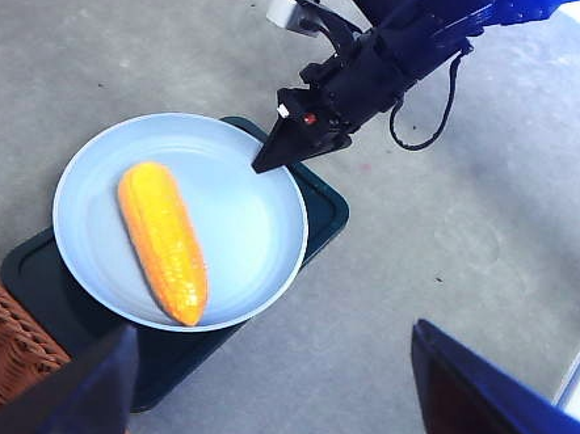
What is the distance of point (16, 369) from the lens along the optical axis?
382 mm

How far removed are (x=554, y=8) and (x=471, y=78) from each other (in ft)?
1.27

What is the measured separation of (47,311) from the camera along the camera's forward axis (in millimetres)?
449

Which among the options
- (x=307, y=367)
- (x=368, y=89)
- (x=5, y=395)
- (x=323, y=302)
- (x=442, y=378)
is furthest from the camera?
(x=323, y=302)

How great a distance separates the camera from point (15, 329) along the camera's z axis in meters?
0.37

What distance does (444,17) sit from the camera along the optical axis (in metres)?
0.40

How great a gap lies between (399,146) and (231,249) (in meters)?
0.24

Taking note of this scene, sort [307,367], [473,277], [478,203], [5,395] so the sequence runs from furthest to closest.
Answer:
1. [478,203]
2. [473,277]
3. [307,367]
4. [5,395]

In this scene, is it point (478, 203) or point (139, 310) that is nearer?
point (139, 310)

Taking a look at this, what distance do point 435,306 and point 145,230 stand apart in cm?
26.1

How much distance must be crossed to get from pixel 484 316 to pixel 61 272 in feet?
1.20

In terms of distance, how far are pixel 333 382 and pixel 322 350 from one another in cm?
2.6

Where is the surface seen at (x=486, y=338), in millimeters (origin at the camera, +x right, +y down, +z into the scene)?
(170, 106, 528)

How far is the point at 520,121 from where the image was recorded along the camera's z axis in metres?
0.71

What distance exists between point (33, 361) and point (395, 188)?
0.38m

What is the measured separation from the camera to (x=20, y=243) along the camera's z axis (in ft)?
1.58

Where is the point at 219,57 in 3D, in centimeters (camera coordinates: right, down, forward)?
(-7.9, -18.0, 66.3)

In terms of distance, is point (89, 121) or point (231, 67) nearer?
point (89, 121)

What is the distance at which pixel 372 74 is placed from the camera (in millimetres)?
439

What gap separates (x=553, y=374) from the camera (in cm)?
52.3

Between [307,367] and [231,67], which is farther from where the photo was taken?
[231,67]

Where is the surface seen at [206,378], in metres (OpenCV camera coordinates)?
(-0.063, 0.122, 0.453)

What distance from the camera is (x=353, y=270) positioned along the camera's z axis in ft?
1.76
